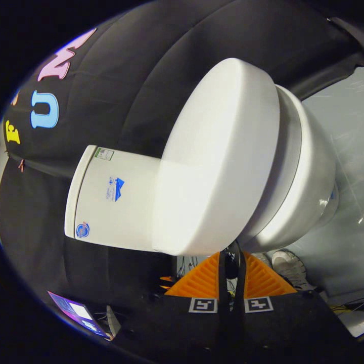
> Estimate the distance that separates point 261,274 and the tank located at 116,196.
about 486 mm
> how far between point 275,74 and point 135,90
about 547 mm
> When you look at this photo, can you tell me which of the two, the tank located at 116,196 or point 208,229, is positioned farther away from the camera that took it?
the tank located at 116,196
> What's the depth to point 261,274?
about 85 mm
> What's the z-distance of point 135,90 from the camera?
about 565 mm
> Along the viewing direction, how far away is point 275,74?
about 427 mm
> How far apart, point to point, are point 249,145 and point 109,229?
about 490 mm
